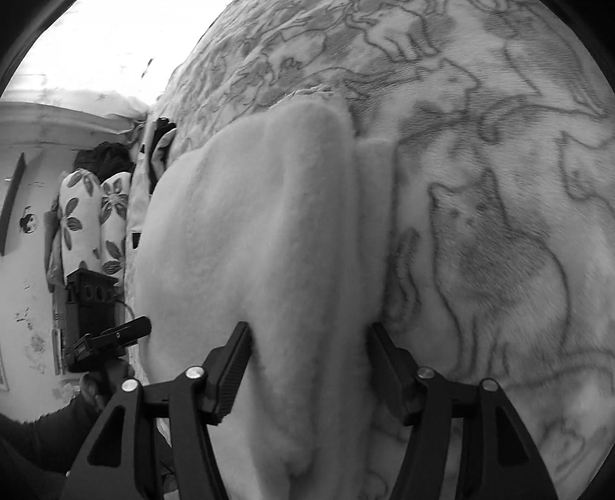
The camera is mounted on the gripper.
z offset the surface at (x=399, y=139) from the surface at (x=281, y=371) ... 2.8 centimeters
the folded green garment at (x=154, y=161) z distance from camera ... 40.4 centimeters
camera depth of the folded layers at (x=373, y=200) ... 11.3 centimeters
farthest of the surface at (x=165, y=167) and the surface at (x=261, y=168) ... The surface at (x=165, y=167)
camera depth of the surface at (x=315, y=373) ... 8.6 centimeters
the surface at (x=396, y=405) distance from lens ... 6.5 centimeters
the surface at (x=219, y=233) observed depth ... 13.7 centimeters
